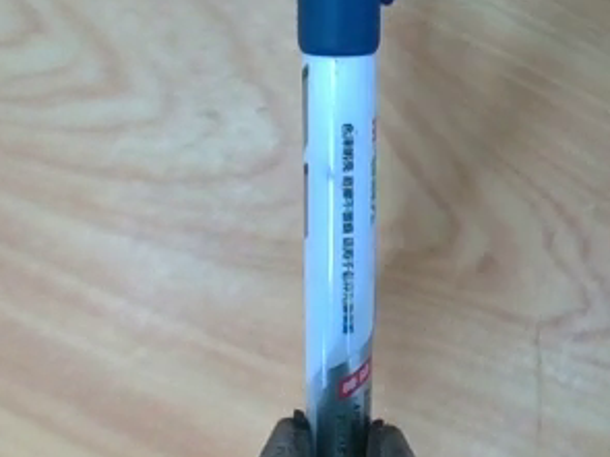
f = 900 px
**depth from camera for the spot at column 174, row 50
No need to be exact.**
17 cm.

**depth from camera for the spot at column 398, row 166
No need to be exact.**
17 cm.

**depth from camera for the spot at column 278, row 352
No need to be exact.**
18 cm.

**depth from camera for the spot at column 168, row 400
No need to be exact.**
18 cm.

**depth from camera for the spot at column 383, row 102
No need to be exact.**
16 cm.

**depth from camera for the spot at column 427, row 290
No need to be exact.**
17 cm.

